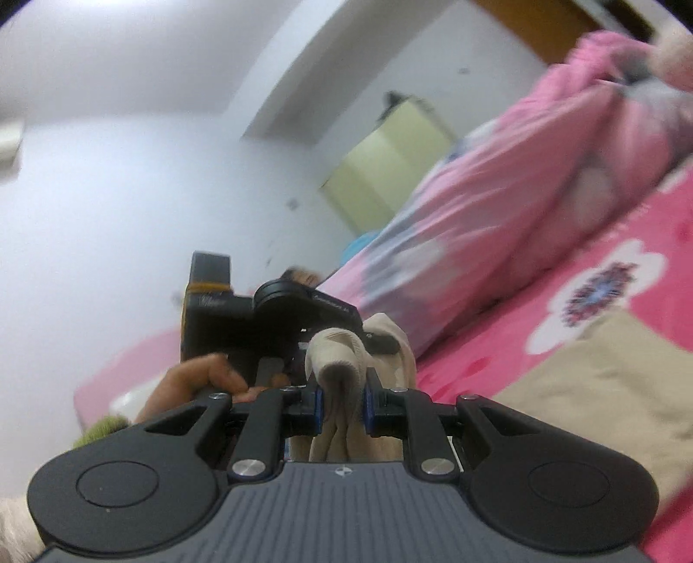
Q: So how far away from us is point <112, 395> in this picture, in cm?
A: Roughly 92.4 cm.
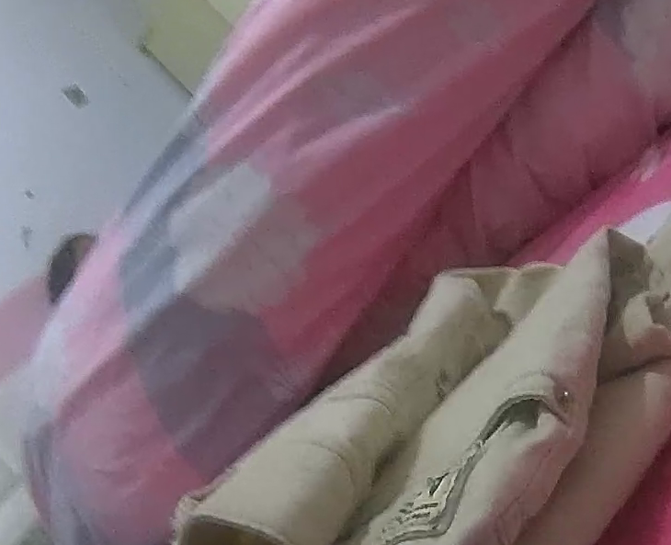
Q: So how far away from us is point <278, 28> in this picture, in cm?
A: Roughly 50.8 cm.
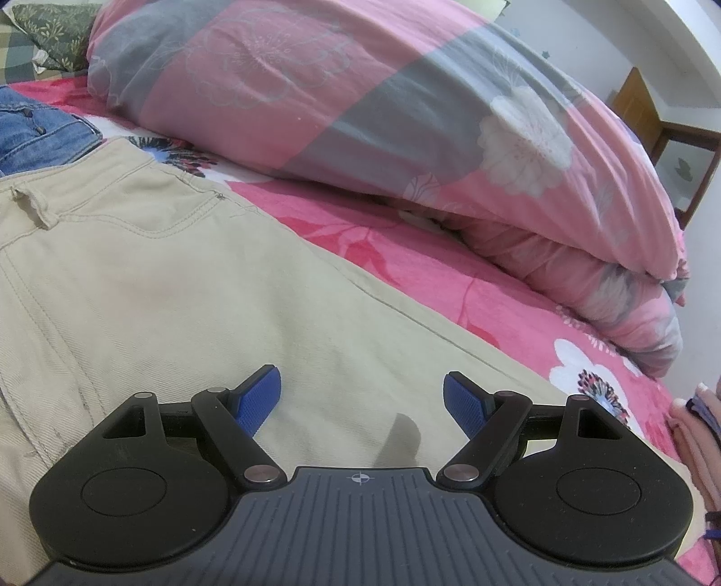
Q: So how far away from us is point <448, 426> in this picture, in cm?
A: Roughly 16.7 cm.
